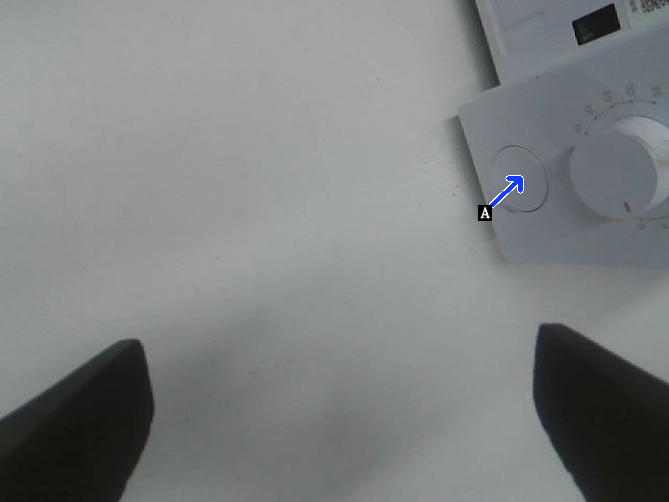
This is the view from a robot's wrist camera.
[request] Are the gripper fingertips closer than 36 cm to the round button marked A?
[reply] yes
